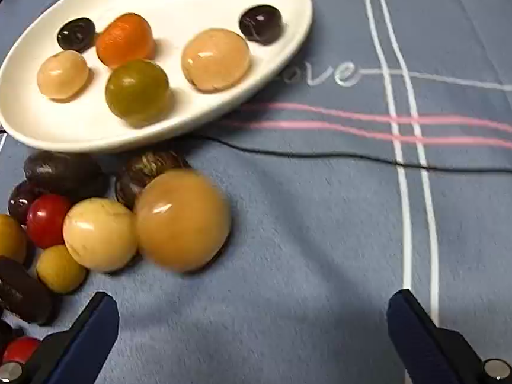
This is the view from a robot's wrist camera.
### If you packed items into a bag while scanning the picture left to right, would the cherry tomato @ 47,213 go in after the small orange @ 126,40?
no

### If you covered the left half of this photo with your hand, would most of the cherry tomato @ 47,213 still be visible?
no

### With focus locked on the small orange @ 126,40, does the pale round fruit @ 182,213 sit in front of the focus or behind the focus?
in front of the focus

### Suppose the image is mirrored top-to-bottom; is the cherry tomato @ 47,213 then positioned lower in it than the small orange @ 126,40?
no

